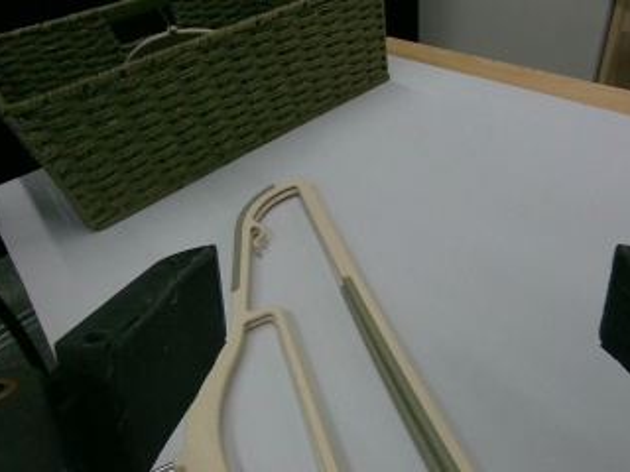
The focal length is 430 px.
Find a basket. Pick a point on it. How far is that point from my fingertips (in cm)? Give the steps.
Where the fingertips would meet: at (407, 260), depth ≈ 11.2 cm
Basket: at (128, 126), depth ≈ 36.0 cm
Forward = object depth − fingertip depth = 36.0 − 11.2 = 24.8 cm
Right of the fingertips ≈ -21.6 cm
Down from the fingertips ≈ -9.9 cm
Straight-line distance = √(forward² + right² + down²) = √(24.8² + (-21.6)² + (-9.9)²) = 34.3 cm
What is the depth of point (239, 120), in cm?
42.7
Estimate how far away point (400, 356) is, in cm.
25.0
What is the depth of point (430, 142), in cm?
42.2
